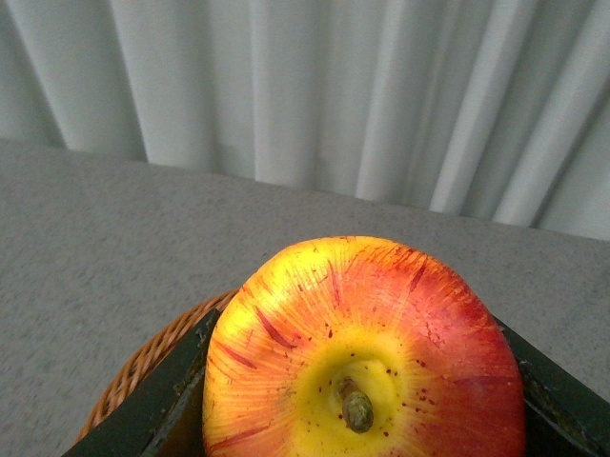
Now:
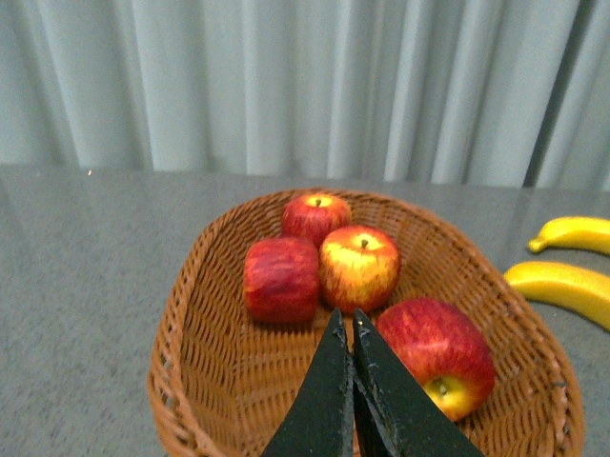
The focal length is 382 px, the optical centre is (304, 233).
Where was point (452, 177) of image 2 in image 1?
[526, 217]
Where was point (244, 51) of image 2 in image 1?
[252, 31]
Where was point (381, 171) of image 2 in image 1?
[428, 198]
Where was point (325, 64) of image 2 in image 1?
[367, 51]
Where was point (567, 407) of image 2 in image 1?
out of view
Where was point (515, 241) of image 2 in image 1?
[593, 368]
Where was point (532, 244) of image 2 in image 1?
out of view
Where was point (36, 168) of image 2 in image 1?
[24, 148]
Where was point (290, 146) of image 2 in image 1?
[312, 151]
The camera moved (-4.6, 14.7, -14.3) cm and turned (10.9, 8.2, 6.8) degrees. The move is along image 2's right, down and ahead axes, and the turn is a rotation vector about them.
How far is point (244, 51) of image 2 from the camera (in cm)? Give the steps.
In image 1: (252, 31)
Lens distortion: small
Without the rotation = (252, 31) rotated by (-10.9, -8.2, -6.8) degrees = (182, 122)
Parallax in y = 122 - 51 = 71 px
Pixels from centre = 122 - 233 = -111 px
Depth = (focal length * move down - pixels from centre * move ahead) / parallax = (382 * 14.7 - (-111) * (-14.3)) / 71 = (5615.4 - 1587.3) / 71 = 4028.1 / 71 = 56.7 cm
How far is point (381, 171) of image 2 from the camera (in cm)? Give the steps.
In image 1: (428, 198)
Lens distortion: small
Without the rotation = (428, 198) rotated by (-10.9, -8.2, -6.8) degrees = (369, 260)
Parallax in y = 260 - 171 = 89 px
Pixels from centre = 260 - 233 = 27 px
Depth = (focal length * move down - pixels from centre * move ahead) / parallax = (382 * 14.7 - 27 * (-14.3)) / 89 = (5615.4 - (-386.1)) / 89 = 6001.5 / 89 = 67.4 cm
